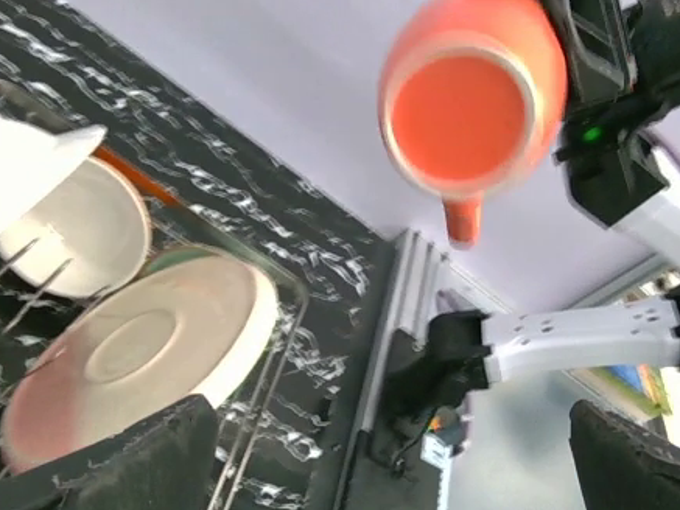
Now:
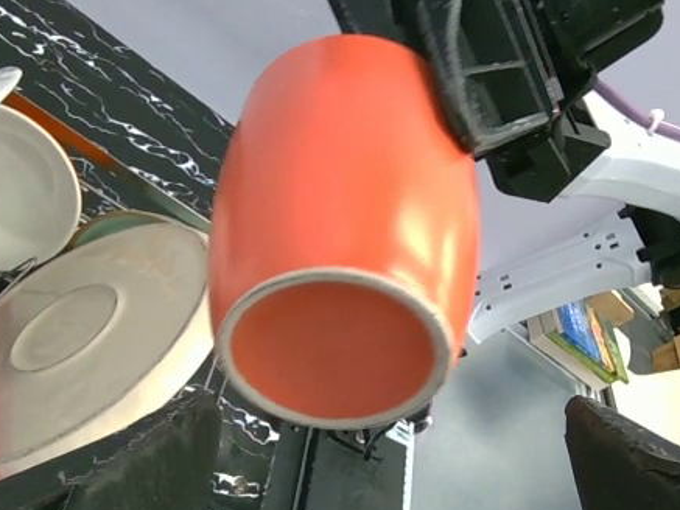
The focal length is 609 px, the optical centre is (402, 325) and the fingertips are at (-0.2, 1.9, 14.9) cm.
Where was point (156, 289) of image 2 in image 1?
[209, 314]
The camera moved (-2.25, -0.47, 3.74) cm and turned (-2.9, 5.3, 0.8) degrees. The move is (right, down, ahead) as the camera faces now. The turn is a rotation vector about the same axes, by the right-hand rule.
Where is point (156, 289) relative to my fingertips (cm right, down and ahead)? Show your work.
In image 1: (209, 314)
Lens distortion: small, but there's too little parallax to triangulate reliably
Depth ≈ 35.6 cm
Right of the camera = (x - centre x) × depth / focal length = (156 - 402) × 35.6 / 609 = -14.4 cm
Down from the camera = (y - centre y) × depth / focal length = (289 - 325) × 35.6 / 609 = -2.1 cm
From the fingertips = (right, down, depth) - fingertips = (-14.4, -2.1, 35.6) - (-0.2, 1.9, 14.9) = (-14.2, -4.0, 20.7) cm
Between the fingers? no
